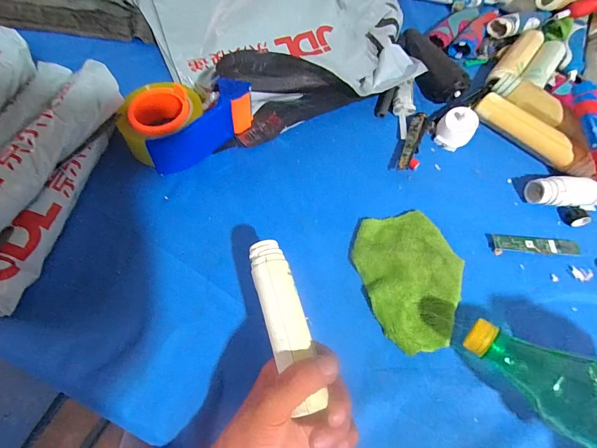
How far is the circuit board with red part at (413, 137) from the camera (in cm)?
43.2
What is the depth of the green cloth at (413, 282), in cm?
34.8
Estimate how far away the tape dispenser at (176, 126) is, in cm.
42.3
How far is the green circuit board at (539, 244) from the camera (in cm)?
37.3
